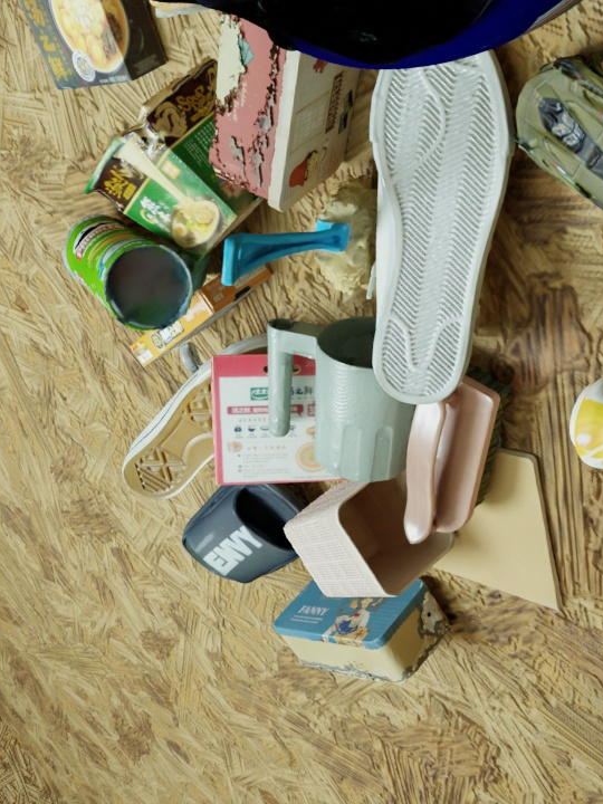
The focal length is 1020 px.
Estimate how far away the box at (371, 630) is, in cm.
98.2
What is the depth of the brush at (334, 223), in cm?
64.9
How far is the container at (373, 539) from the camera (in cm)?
88.0
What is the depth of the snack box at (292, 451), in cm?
86.1
